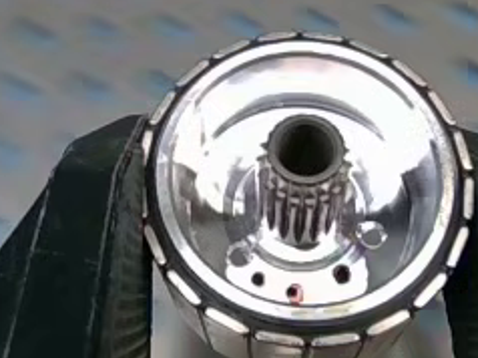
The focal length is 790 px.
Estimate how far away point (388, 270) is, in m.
0.085
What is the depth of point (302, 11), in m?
0.167
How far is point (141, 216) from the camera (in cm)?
8.9
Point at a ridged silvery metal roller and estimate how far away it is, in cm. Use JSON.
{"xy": [306, 220], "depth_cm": 8.5}
